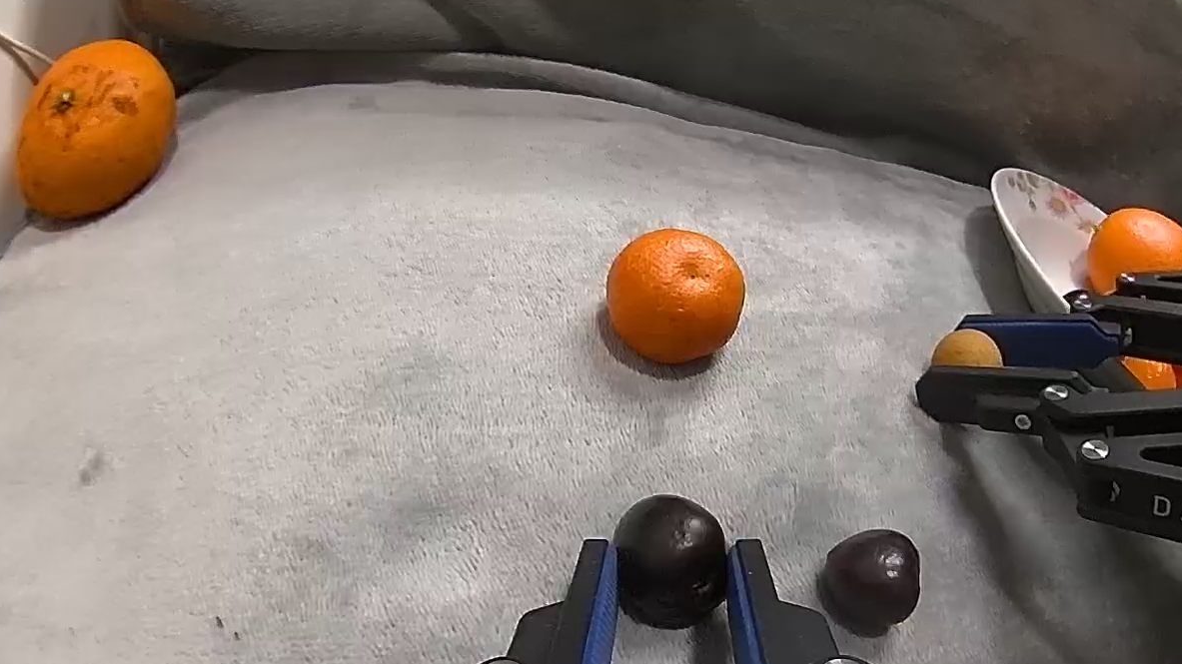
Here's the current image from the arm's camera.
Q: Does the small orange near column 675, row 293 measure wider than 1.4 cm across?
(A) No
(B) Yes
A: B
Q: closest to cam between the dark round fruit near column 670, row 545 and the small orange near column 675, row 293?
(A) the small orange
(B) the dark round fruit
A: B
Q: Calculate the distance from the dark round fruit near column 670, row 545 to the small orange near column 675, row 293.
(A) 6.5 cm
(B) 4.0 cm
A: A
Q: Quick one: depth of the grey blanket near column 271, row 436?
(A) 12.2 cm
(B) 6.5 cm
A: A
